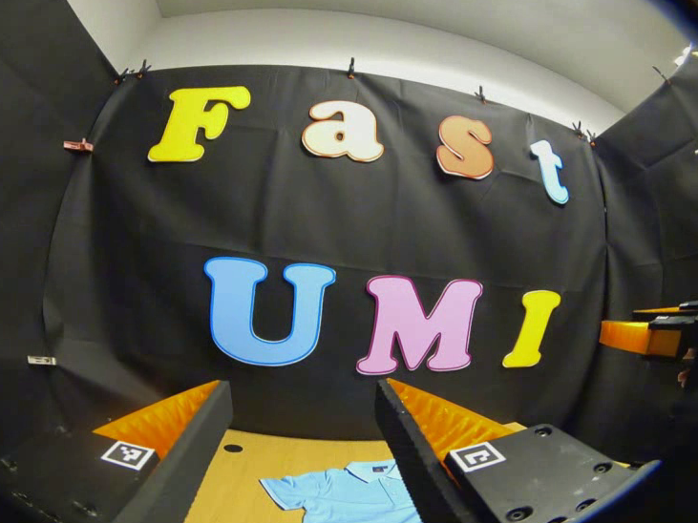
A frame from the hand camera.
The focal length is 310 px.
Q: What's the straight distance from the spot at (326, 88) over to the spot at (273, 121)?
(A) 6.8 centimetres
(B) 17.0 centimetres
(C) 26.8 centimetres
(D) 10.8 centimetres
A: C
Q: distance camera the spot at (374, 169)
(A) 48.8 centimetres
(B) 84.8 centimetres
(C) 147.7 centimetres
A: B
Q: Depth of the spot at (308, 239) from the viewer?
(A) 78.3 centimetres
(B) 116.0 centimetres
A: A
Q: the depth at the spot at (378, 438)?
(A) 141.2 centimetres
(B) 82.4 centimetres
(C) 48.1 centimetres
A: B
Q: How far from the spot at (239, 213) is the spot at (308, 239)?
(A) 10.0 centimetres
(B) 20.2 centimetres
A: B
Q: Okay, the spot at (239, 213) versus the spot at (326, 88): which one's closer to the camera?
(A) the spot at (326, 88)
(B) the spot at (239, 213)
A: B
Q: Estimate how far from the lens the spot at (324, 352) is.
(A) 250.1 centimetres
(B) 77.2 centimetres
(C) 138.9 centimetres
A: B
